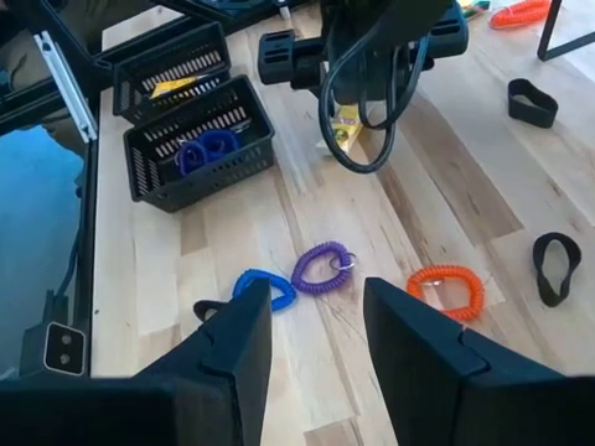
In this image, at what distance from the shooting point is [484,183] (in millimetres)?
363

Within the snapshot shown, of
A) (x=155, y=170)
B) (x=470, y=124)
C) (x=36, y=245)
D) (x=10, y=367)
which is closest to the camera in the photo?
(x=470, y=124)

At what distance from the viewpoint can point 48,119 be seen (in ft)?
2.12

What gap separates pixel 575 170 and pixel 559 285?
0.11m

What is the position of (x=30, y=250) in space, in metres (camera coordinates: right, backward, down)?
(-1.170, -1.710, 0.122)

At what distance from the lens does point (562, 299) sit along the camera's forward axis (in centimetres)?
29.3

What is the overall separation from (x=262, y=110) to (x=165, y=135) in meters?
0.13

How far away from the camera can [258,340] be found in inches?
3.04

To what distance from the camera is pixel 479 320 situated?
0.30m

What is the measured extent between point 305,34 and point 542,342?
0.47 metres

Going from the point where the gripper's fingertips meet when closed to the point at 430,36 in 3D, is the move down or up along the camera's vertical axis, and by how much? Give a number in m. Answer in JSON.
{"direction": "up", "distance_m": 0.174}

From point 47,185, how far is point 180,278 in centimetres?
190.2

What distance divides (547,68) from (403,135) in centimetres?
16.0

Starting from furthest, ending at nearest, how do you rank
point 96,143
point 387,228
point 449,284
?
1. point 96,143
2. point 387,228
3. point 449,284

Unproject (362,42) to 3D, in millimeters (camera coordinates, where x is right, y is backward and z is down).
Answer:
(41, -256, -115)

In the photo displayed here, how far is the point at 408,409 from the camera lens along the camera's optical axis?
78mm

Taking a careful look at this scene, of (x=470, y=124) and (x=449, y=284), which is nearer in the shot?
(x=449, y=284)

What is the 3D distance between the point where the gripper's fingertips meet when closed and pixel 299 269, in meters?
0.25

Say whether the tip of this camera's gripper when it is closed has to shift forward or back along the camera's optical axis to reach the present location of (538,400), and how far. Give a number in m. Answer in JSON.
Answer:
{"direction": "back", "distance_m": 0.065}

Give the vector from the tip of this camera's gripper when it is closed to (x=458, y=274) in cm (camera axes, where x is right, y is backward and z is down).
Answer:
(11.9, -21.0, 2.2)

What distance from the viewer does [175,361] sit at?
0.06m

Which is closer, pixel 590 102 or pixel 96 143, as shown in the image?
pixel 590 102

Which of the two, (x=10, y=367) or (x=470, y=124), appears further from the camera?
(x=10, y=367)

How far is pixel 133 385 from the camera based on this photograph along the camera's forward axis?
0.03 meters

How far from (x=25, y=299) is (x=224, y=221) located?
1570 millimetres

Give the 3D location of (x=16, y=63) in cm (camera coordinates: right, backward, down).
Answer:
(-87.6, -121.4, -49.6)

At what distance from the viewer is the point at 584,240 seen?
0.32 m
